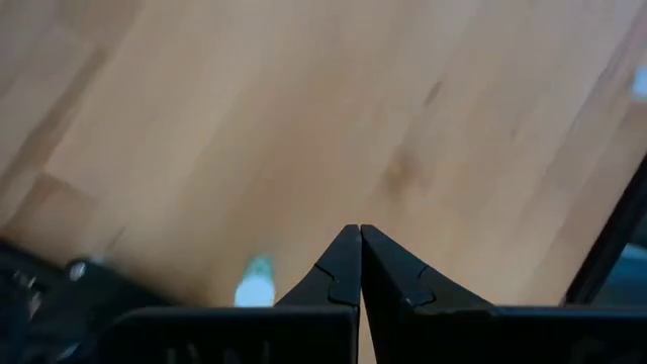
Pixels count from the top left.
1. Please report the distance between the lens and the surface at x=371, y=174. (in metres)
It's about 0.295 m away.
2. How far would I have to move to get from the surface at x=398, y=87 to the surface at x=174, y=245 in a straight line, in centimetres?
Around 23.7 cm.
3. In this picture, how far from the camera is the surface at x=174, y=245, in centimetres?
The surface at x=174, y=245 sits about 27.2 cm away.
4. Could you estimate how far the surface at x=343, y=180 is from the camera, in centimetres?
I'd say 29.1 cm.
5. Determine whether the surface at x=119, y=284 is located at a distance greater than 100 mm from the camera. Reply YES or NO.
YES.
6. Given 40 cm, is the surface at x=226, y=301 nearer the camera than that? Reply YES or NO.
YES.
